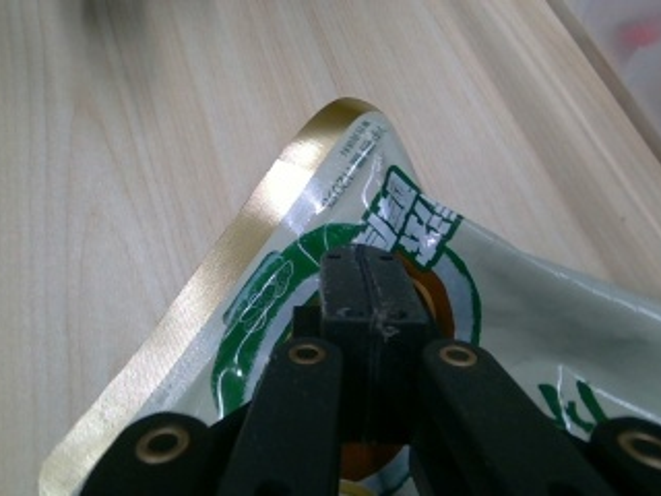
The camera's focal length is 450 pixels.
Which is farther out, point (38, 116) or the pouch seen at (288, 269)? Answer: point (38, 116)
If you measured straight from the pouch seen at (288, 269) to point (38, 116) with a ruler, what would you get (inches)? No need to be exact. Answer: 4
How far is it from point (511, 385) over to point (104, 139) (inches)? No need to be exact. Answer: 5
